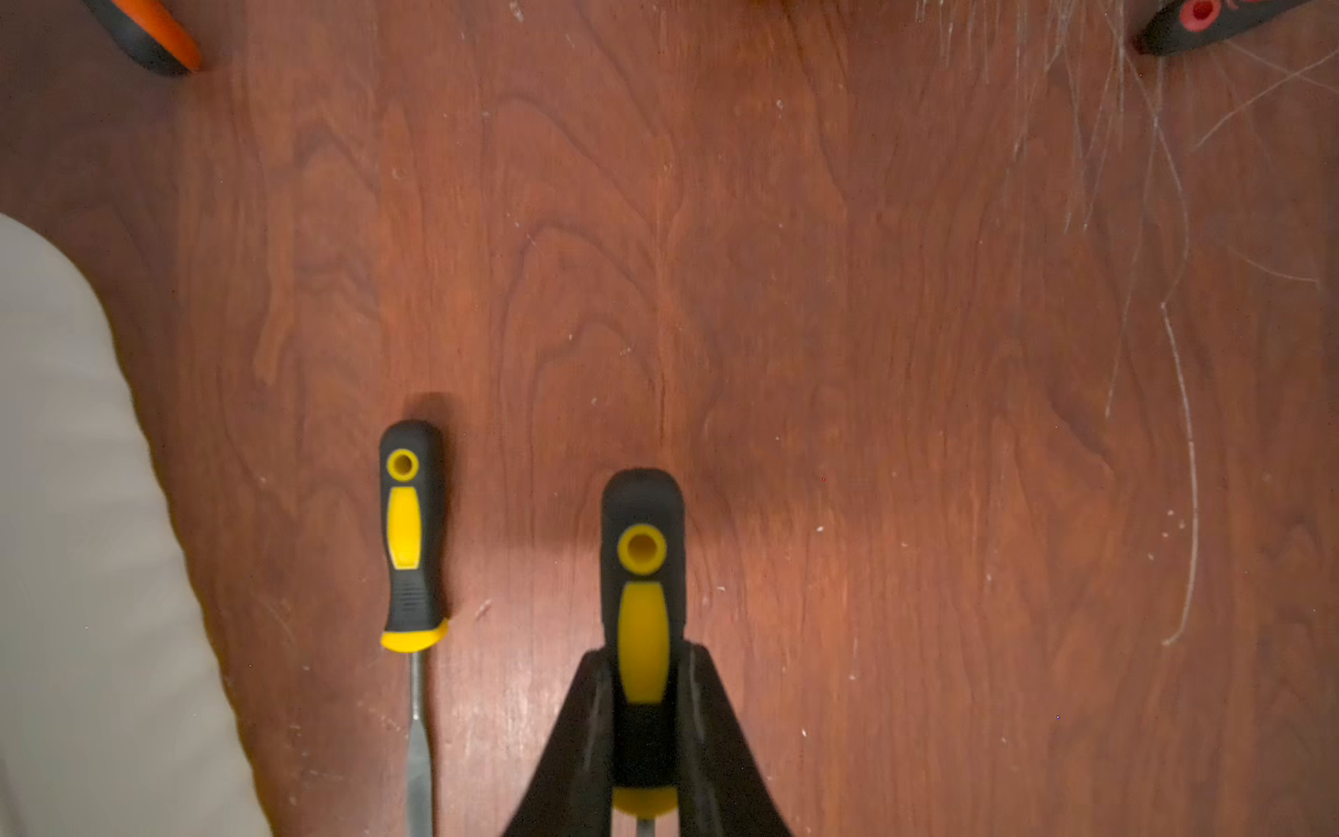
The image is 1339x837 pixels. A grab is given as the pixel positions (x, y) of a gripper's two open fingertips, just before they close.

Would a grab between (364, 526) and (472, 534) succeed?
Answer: Yes

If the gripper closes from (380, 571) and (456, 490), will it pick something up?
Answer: No

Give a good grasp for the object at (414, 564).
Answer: [[356, 534], [483, 526]]

